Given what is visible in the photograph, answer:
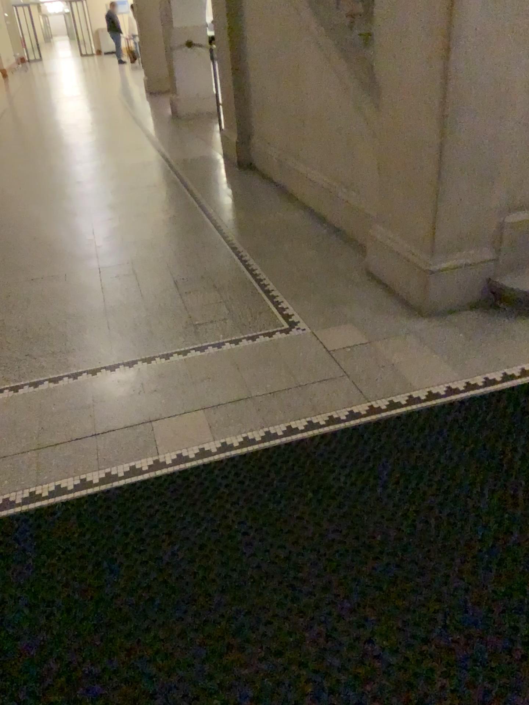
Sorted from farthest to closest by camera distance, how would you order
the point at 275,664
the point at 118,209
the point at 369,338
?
the point at 118,209, the point at 369,338, the point at 275,664

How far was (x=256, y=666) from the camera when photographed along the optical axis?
1.33 meters

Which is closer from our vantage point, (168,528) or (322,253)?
(168,528)

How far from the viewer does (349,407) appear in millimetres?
2139

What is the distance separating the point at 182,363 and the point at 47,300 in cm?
113

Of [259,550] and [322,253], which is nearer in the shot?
[259,550]

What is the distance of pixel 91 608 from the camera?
150 cm

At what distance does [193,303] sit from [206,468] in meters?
1.27

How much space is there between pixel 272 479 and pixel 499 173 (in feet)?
5.43

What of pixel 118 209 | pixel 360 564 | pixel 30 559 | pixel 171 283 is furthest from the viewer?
pixel 118 209

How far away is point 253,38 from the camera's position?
4.76 meters

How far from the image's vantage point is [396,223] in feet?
9.34

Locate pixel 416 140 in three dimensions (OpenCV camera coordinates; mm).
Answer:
(654, -875, 2494)

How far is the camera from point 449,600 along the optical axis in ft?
4.73

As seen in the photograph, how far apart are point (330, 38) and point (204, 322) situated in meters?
1.86

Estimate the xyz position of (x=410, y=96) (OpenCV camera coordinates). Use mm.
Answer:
(622, -1051, 2463)

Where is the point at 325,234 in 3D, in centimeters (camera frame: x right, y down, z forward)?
(40, -72, 376)

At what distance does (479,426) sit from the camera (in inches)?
78.3

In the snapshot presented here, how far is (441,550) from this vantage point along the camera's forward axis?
1566mm

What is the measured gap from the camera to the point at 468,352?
238 cm

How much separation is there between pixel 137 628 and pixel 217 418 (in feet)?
2.76

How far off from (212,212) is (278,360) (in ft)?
7.09

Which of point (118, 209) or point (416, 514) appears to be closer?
point (416, 514)
